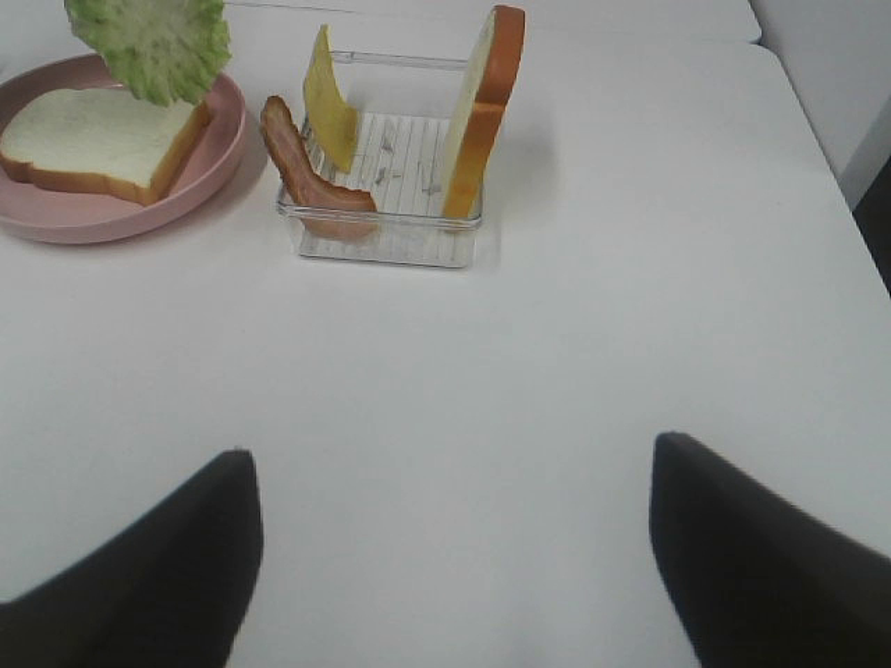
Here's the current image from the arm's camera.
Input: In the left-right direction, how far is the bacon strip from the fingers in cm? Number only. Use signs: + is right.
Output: -8.2
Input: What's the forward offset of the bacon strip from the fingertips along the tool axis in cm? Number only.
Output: 35.9
